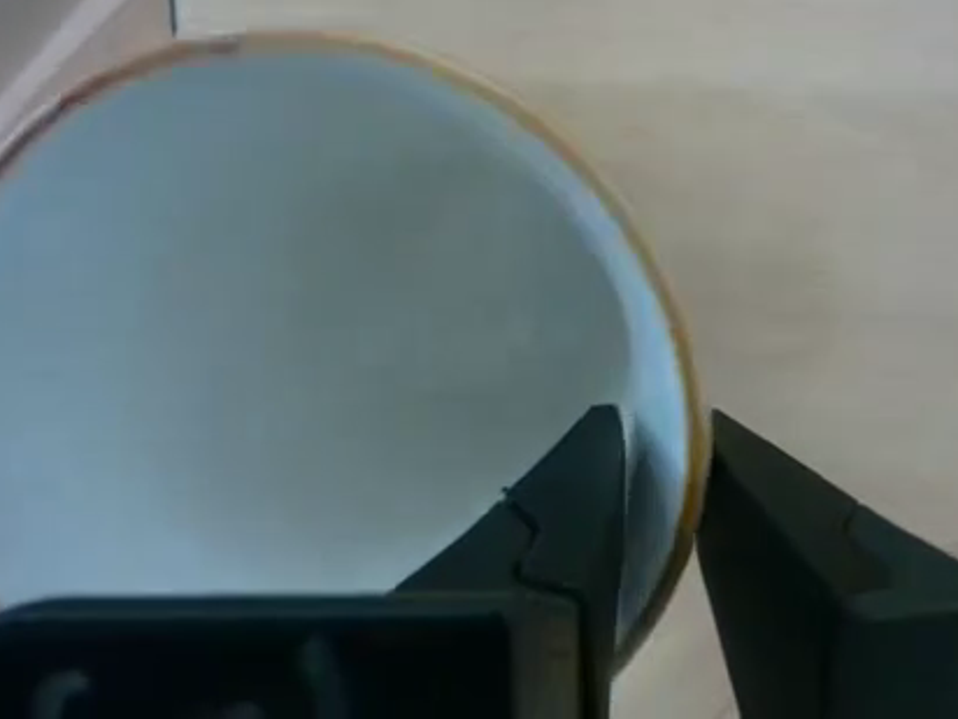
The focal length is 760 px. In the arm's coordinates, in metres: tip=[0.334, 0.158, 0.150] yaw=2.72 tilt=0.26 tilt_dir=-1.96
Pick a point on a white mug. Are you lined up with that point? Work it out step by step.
White mug: pixel (294, 296)
Going straight down, the gripper lands at: (657, 439)
Gap right in the picture ≈ -0.057 m
Gap up in the picture ≈ 0.020 m
Picture right, in the arm's axes = (cos(yaw), sin(yaw)) = (cos(2.72), sin(2.72)) = (-0.912, 0.409)
Picture up, in the arm's axes = (-sin(yaw), cos(yaw)) = (-0.409, -0.912)
Move = gap right × picture right + gap up × picture up = -0.057 × (-0.912, 0.409) + 0.020 × (-0.409, -0.912) = (0.044, -0.042) m
Goal = tip + move = (0.334, 0.158) + (0.044, -0.042) = (0.378, 0.116) m
Length of the move = √(0.044² + (-0.042)²) = 0.061 m
Lined up (within 0.02 m)? 0.061 ≥ 0.02, so no
